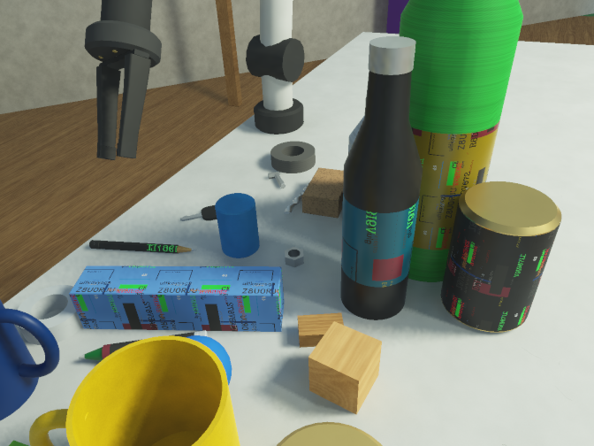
The estimated distance from the spot at column 259, row 42 to the block at column 316, row 327 is 18.7 inches.
Between the block at column 316, row 327 and the bottle at column 381, row 188, the object deeper in the scene is the block.
Along the camera's viewing axis, the can at column 498, row 254 is 13.9 inches out.
The estimated depth of the spot at column 318, row 217 from the camera is 21.8 inches.
The range from the camera to the spot at column 461, row 250 is 14.8 inches.
Measured from the camera, the spot at column 328, row 189 is 21.8 inches away.
Measured from the camera, the spot at column 89, row 226 is 65.5 inches away.
